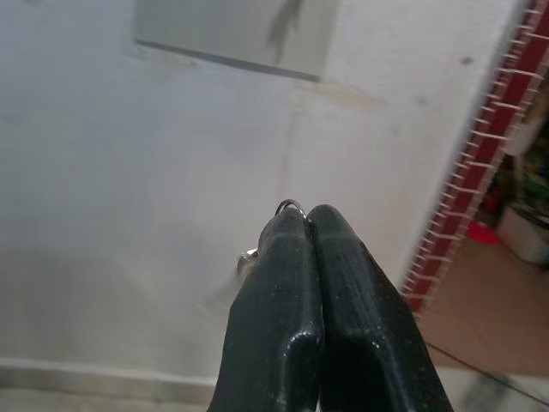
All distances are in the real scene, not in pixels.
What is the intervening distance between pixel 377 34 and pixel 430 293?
1.645 ft

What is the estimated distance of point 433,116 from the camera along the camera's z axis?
58.2 centimetres

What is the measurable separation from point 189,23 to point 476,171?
0.521 m

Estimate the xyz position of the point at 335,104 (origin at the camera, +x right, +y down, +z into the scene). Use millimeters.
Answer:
(97, -157, 566)

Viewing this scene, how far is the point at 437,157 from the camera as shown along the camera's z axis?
0.613 metres

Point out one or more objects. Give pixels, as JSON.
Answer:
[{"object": "thin metal ring", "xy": [289, 203]}]

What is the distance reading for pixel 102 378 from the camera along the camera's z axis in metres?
0.820

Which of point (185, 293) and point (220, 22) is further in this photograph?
point (185, 293)

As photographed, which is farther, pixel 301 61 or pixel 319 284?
pixel 301 61

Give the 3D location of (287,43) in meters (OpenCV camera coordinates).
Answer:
(0.018, -0.235, 0.520)

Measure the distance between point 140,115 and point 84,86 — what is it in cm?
9.1

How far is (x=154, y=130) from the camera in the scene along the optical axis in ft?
1.884

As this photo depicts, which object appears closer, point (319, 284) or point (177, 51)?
point (319, 284)

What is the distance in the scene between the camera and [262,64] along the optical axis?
20.92 inches

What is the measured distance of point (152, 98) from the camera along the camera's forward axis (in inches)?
21.71

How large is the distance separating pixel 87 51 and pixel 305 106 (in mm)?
341

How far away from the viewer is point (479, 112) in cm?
57.0

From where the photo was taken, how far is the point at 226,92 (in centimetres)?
55.0
